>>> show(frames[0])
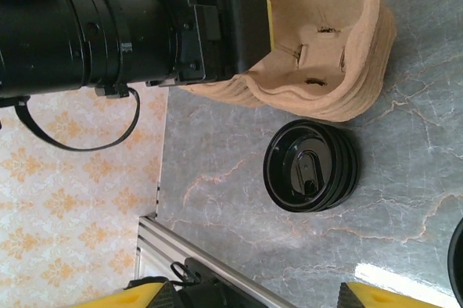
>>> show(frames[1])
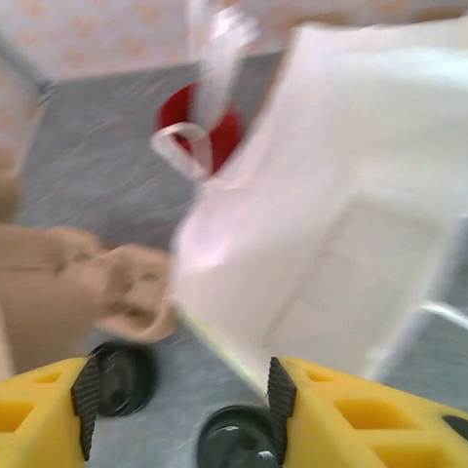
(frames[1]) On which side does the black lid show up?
left
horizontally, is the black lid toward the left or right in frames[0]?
right
